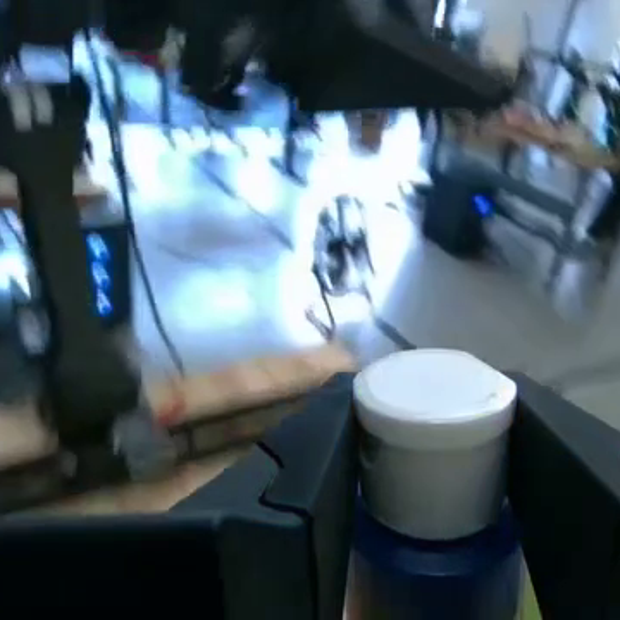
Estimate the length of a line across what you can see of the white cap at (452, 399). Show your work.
True size ~ 2.5 cm
Opposite edges: (355, 399), (514, 399)
Size in the image = 514 - 355 = 159 px
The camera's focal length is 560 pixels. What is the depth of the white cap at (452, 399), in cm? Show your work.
Depth = focal length * true size / size in the image = 560 * 2.5 / 159 = 8.8 cm
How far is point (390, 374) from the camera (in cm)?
9.5
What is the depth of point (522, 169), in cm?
375.3
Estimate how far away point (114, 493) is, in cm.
60.6
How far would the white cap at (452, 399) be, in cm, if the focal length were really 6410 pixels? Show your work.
Depth = focal length * true size / size in the image = 6410 * 2.5 / 159 = 100.8 cm
